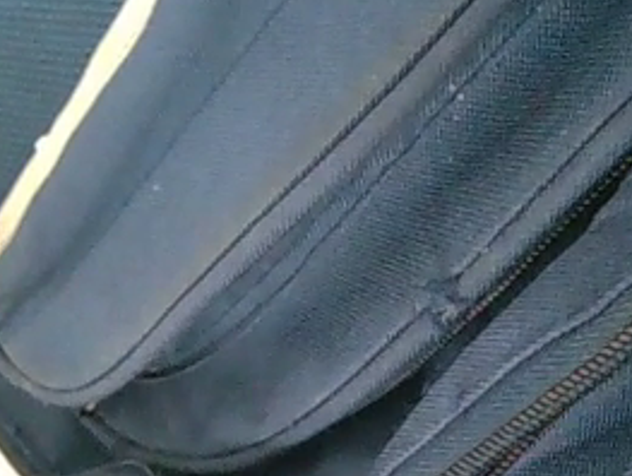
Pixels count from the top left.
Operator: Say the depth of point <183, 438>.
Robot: Roughly 21.9 centimetres from the viewpoint.
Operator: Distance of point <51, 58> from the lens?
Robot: That's 19.0 centimetres.
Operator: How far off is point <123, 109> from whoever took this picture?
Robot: It's about 17.9 centimetres away.
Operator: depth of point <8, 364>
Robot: Looks like 23.7 centimetres.
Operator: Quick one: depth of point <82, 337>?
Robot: It's roughly 21.3 centimetres from the lens.
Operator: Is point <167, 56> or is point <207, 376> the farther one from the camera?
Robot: It's point <207, 376>.
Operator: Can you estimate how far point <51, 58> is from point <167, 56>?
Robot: approx 3.4 centimetres
